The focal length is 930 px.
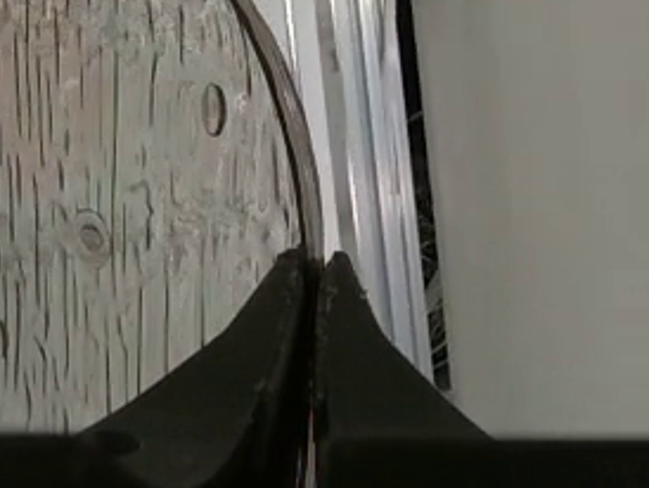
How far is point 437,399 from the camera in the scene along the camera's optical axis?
0.292 ft

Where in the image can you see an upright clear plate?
(48, 183)

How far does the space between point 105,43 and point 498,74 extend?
41.0 cm

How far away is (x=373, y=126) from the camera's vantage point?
57.2cm

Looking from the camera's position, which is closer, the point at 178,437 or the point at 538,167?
the point at 178,437

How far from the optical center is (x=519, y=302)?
56.6 centimetres

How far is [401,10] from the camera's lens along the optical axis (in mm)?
607

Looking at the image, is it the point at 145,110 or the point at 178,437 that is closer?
the point at 178,437

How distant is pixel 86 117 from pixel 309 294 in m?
0.082

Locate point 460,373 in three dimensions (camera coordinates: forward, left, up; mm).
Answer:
(619, -90, -84)

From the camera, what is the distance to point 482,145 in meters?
0.577

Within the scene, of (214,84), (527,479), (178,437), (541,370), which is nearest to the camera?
(527,479)

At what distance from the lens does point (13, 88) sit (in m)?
0.193

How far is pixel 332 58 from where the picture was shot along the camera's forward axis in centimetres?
52.8

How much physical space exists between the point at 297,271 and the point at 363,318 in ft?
0.074

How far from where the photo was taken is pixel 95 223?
19.1cm

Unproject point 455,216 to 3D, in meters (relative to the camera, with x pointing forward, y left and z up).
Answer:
(0.605, -0.086, 0.018)
